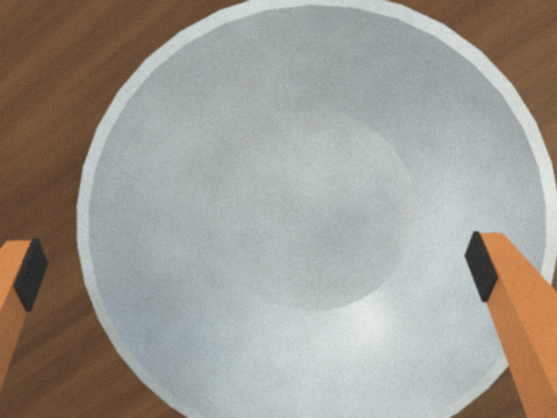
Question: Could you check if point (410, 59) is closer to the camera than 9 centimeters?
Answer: no

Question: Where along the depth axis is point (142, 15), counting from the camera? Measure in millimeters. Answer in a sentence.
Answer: Point (142, 15) lies at roughly 160 millimeters from the camera.

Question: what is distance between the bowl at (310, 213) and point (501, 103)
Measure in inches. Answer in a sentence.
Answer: As the crow flies, the bowl at (310, 213) to point (501, 103) is 2.5 inches.

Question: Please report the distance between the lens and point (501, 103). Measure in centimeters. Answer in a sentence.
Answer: The camera is separated from point (501, 103) by 12.7 centimeters.

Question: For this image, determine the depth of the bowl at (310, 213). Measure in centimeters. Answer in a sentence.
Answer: Along the camera's viewing axis, the bowl at (310, 213) is 16.7 centimeters out.

